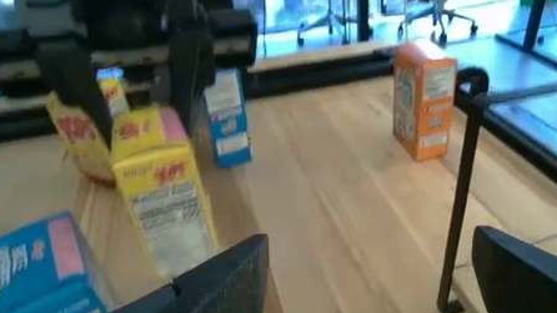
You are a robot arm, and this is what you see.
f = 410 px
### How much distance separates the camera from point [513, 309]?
Roughly 7.7 cm.

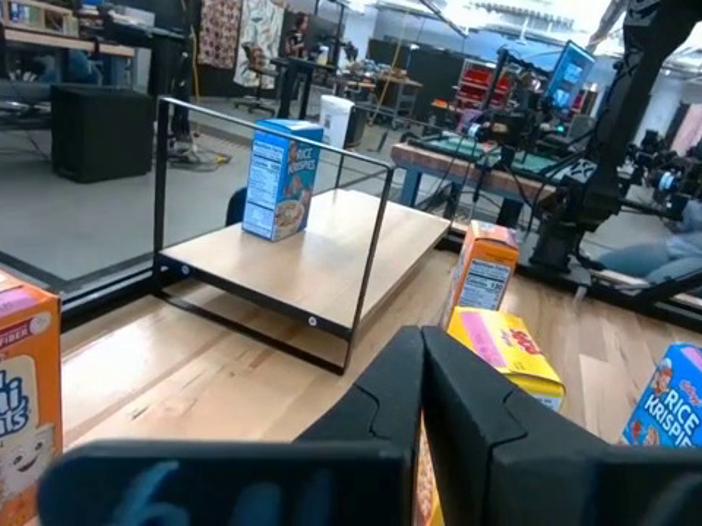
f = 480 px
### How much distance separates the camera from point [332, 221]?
Roughly 61.7 cm.

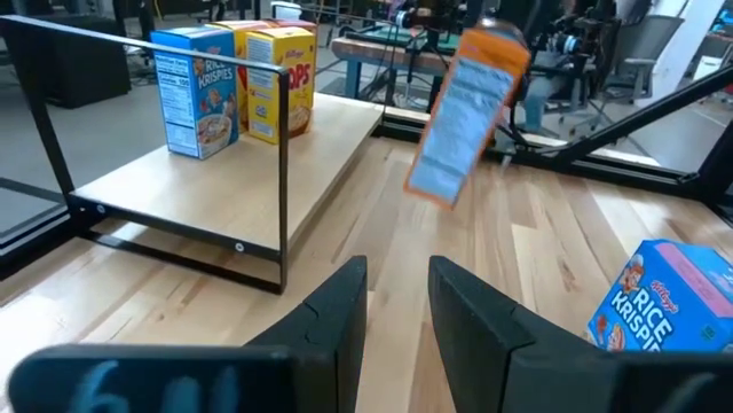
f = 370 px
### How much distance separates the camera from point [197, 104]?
Roughly 36.2 cm.

